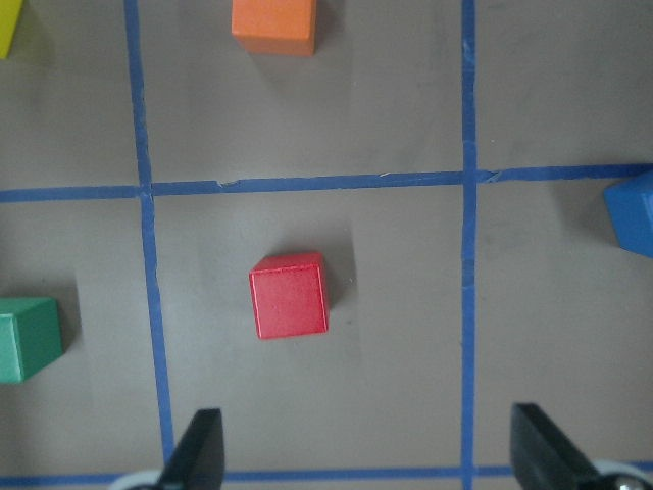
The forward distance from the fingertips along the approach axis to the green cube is 180 mm.
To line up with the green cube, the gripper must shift left.
